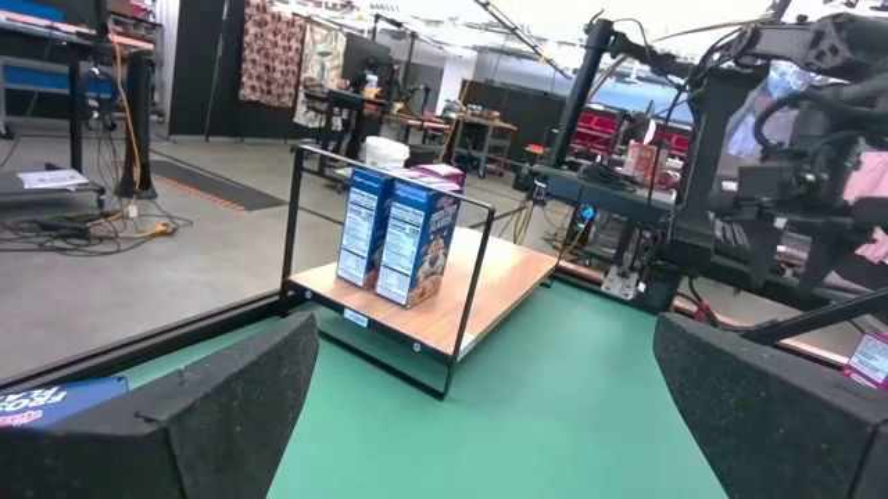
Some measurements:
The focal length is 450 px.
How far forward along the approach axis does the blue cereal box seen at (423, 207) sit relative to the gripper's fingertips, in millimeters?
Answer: Around 305 mm.
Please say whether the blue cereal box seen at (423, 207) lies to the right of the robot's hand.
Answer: Nope.
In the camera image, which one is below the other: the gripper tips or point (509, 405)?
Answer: Point (509, 405).
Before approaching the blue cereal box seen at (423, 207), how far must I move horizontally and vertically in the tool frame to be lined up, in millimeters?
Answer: Left 33 mm / down 45 mm.
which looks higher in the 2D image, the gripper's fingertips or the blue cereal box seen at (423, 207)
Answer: The blue cereal box seen at (423, 207).
